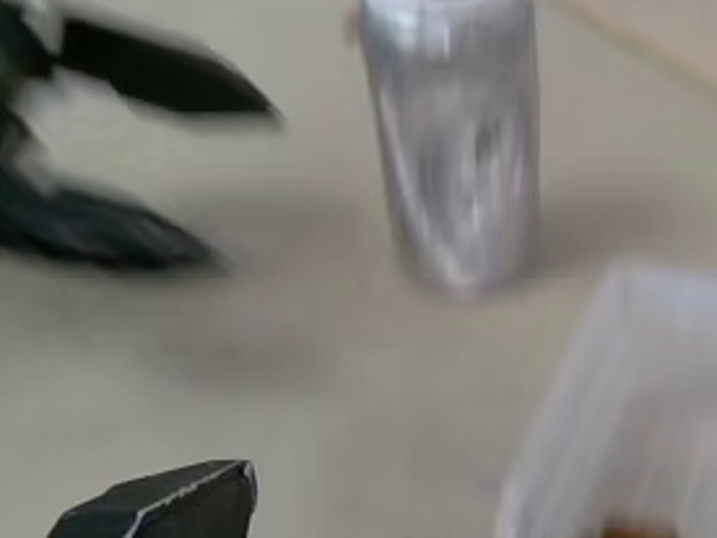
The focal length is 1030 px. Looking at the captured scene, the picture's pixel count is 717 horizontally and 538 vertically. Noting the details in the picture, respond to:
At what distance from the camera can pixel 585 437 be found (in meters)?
0.307

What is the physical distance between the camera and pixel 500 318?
354mm

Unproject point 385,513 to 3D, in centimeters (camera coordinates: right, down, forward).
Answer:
(0.7, 7.2, 29.7)

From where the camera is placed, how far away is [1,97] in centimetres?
32.3

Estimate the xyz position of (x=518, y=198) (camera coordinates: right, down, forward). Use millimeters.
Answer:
(54, -24, 353)

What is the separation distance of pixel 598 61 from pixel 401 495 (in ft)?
0.820

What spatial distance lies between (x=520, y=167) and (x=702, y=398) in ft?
0.319

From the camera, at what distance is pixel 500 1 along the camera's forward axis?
1.016ft

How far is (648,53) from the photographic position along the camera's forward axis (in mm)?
466

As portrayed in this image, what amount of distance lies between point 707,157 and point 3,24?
25.6 cm

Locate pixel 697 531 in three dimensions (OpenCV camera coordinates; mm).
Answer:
(95, 74, 276)

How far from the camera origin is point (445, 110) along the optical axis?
12.58 inches

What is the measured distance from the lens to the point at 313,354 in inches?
13.89

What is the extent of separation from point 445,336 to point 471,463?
57 mm

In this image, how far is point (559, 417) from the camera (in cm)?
30.7

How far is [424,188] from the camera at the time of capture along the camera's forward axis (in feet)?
1.103
